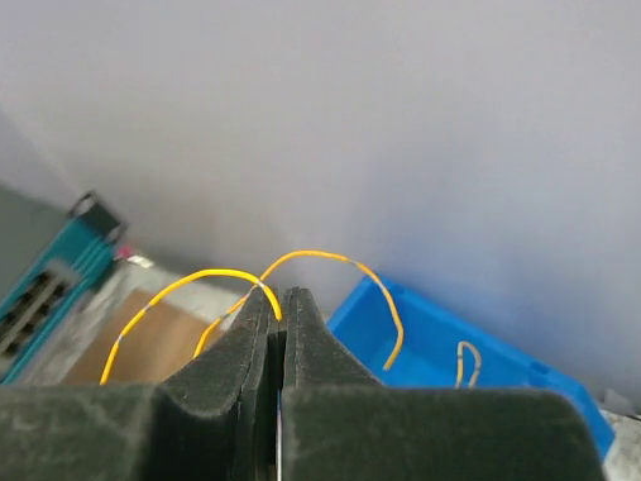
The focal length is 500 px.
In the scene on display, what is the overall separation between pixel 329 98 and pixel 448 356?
28.6 cm

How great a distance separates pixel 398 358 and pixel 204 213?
0.27 metres

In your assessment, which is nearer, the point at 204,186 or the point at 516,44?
the point at 516,44

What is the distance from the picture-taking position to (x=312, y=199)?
44.7 cm

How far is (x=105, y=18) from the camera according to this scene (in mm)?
366

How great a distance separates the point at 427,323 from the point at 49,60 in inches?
16.75

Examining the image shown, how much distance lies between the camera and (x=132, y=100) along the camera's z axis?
0.44 metres

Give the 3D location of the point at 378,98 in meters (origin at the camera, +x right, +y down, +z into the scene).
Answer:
(0.037, -0.092, 0.320)

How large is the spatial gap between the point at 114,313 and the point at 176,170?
27.3 centimetres

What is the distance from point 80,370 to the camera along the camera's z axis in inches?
24.58

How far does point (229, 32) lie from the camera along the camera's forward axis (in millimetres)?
327

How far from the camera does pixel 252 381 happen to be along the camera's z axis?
0.260 feet

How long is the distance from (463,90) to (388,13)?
0.203 ft

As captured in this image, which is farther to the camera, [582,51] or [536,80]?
[536,80]

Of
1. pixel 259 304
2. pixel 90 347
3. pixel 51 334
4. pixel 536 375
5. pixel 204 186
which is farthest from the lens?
pixel 90 347

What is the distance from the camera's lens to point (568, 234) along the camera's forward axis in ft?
1.14

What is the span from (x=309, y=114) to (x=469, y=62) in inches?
4.95

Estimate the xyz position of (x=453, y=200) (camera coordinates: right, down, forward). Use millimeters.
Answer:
(98, -30, 370)

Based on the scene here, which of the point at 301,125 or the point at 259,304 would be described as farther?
the point at 301,125

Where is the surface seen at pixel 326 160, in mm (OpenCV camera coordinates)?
(5, -63, 393)

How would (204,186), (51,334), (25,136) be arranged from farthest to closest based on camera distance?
(25,136) → (204,186) → (51,334)

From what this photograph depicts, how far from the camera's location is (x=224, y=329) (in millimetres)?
612

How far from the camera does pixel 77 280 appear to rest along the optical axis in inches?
12.35
